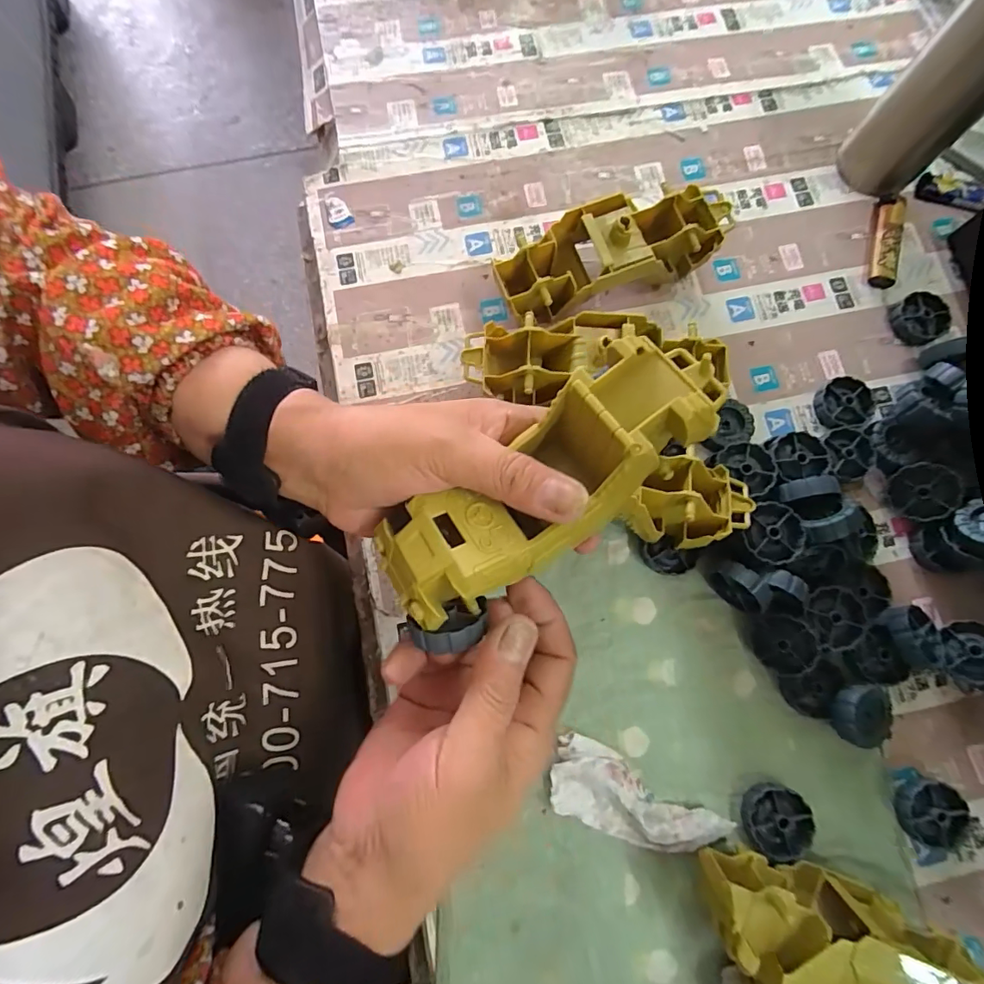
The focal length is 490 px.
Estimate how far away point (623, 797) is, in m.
0.286
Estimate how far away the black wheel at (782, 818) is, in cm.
29.7
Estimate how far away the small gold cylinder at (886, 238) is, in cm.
39.0
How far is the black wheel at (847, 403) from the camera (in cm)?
35.9
